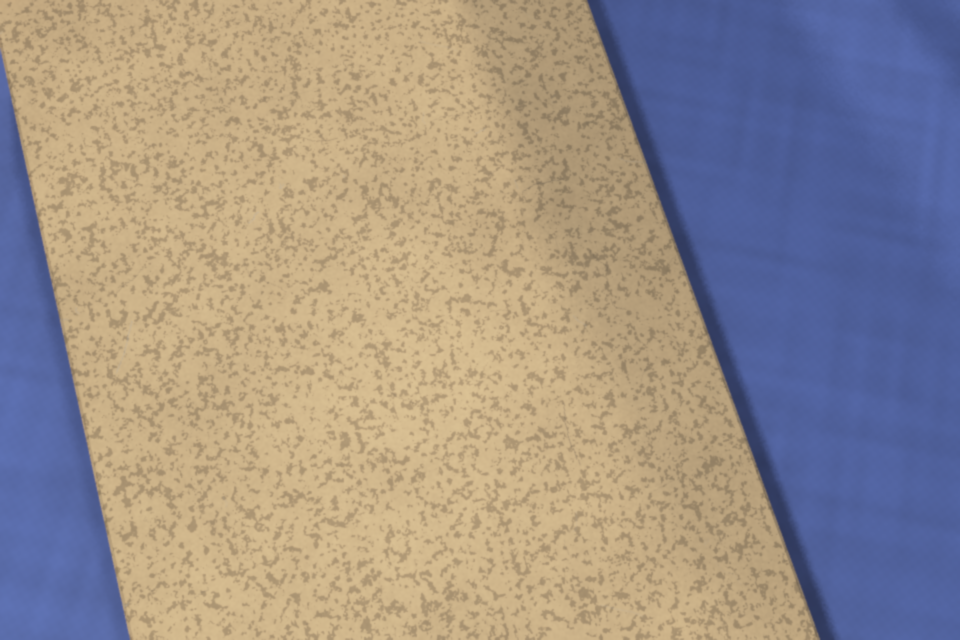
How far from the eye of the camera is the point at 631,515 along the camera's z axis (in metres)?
0.246

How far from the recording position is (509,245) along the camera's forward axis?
0.855 ft

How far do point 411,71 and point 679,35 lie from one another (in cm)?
7.3

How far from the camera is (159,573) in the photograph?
0.239 metres

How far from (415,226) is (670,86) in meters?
0.080

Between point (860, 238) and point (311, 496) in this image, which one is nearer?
point (311, 496)

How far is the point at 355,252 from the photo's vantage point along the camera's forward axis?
25.9 centimetres

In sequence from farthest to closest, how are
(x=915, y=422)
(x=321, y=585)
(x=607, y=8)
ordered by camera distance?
1. (x=607, y=8)
2. (x=915, y=422)
3. (x=321, y=585)

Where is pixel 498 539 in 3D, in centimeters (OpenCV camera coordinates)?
(0.4, 4.4, 24.3)

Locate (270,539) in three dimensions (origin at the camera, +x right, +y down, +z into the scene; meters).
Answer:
(-0.041, 0.043, 0.241)

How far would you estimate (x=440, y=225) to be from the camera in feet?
0.857

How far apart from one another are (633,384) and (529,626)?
54 millimetres

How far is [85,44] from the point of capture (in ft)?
0.884

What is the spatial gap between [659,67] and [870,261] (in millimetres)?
69

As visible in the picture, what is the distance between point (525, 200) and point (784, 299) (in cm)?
6.8

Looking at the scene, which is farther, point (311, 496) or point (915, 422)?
point (915, 422)

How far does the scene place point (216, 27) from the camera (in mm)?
272

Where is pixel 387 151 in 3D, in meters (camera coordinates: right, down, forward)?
(-0.020, -0.037, 0.265)

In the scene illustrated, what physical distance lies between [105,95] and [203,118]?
0.022 metres

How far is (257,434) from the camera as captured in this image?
0.247m

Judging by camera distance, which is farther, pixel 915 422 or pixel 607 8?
pixel 607 8

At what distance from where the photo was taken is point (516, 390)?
252mm

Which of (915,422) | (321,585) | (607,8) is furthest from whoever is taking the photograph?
(607,8)
